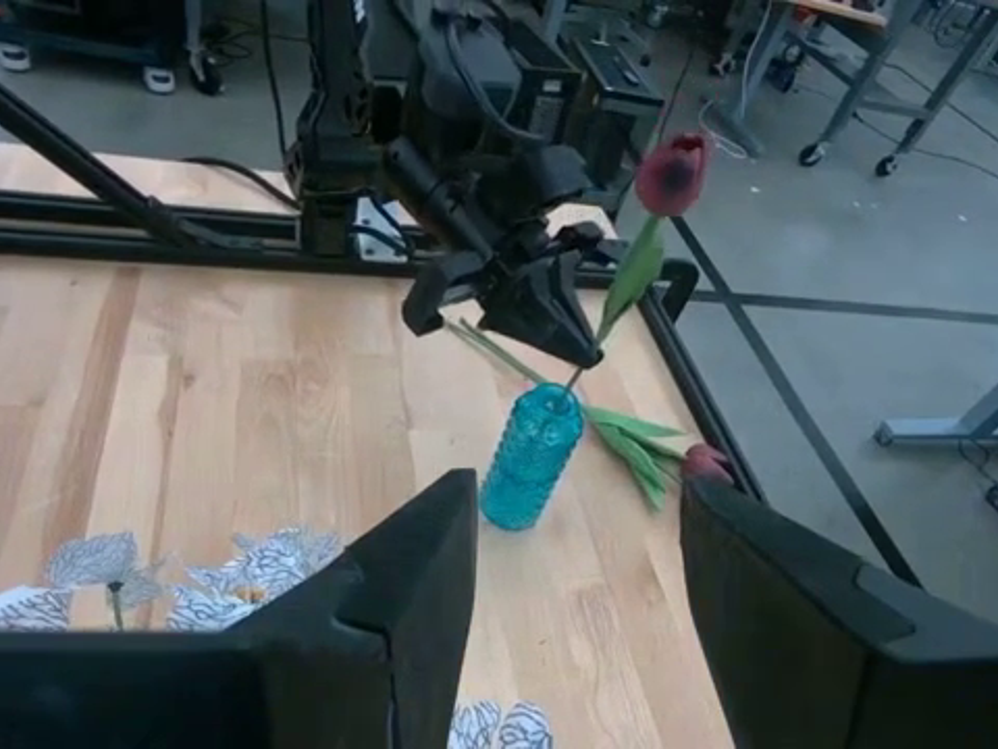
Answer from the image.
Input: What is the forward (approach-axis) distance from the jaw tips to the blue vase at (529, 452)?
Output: Still 344 mm.
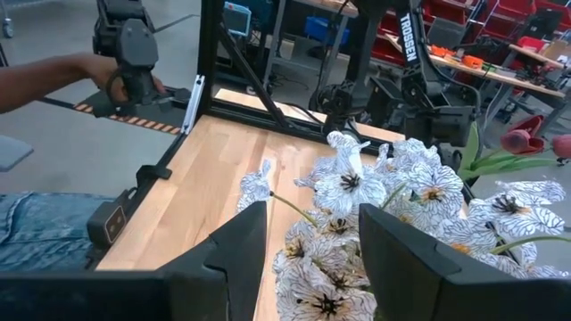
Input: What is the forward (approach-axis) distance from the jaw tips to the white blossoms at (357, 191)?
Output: Still 34 mm.
